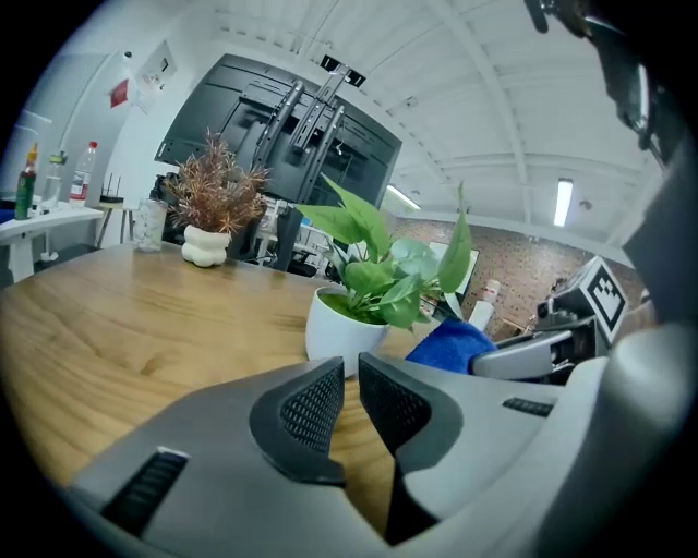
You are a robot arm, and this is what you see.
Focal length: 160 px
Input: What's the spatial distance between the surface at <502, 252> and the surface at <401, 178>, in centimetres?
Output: roughly 273.7 centimetres
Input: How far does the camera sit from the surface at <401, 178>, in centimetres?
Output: roughly 328.6 centimetres
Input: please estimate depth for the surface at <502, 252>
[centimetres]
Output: roughly 276.0 centimetres
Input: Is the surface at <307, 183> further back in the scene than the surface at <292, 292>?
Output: yes
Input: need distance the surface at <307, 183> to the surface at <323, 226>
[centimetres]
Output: roughly 55.7 centimetres
